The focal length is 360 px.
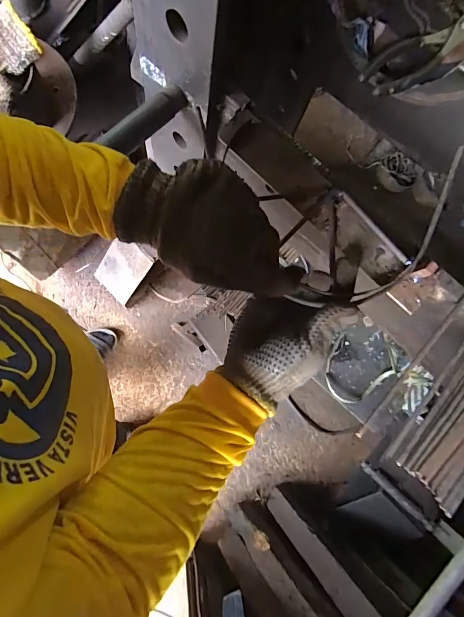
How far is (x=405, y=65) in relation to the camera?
0.45m

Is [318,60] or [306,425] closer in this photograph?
[318,60]

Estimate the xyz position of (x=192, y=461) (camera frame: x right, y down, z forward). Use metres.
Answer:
(-0.037, 0.131, 0.319)

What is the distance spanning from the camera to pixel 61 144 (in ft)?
0.96

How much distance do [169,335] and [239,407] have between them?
38.62 inches

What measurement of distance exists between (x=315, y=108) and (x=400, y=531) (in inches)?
59.90

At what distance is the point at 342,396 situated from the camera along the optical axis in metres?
0.94

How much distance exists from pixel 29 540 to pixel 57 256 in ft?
3.64

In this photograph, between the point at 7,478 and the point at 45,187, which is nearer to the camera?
the point at 7,478

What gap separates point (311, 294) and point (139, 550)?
26.4 cm

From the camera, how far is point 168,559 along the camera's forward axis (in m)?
0.28

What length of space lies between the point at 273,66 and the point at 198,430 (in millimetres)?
640

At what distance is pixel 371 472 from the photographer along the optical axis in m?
0.91

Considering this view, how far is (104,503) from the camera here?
29.3 cm

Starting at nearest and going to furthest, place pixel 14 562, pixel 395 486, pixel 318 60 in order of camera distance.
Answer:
pixel 14 562 < pixel 318 60 < pixel 395 486

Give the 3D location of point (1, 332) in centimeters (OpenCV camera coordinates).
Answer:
(-18.2, 1.8, 26.8)

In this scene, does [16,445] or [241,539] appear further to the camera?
[241,539]

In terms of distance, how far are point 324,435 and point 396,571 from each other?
385mm

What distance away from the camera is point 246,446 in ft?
1.14

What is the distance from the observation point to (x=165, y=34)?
382 mm

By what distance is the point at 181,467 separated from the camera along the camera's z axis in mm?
314

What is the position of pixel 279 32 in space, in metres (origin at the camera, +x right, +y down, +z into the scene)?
(0.073, -0.449, 0.575)

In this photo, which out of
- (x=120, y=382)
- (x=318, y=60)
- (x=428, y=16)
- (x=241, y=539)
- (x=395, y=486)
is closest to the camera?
(x=428, y=16)
